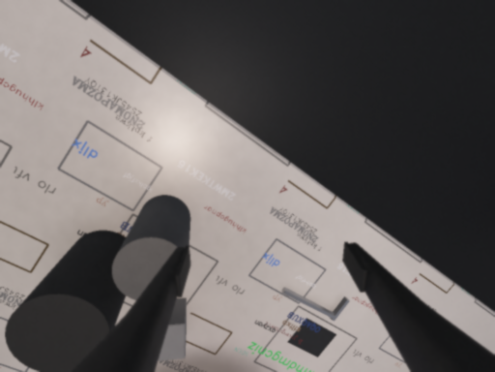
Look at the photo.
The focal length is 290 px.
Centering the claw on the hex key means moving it 6.3 cm right and 13.3 cm down.
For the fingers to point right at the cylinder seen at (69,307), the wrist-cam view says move down.
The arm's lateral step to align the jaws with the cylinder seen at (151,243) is 6.4 cm left.
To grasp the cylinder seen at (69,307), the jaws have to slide left.
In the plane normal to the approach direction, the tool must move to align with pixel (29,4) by 15.4 cm left and 12.8 cm up.
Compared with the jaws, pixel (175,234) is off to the left.
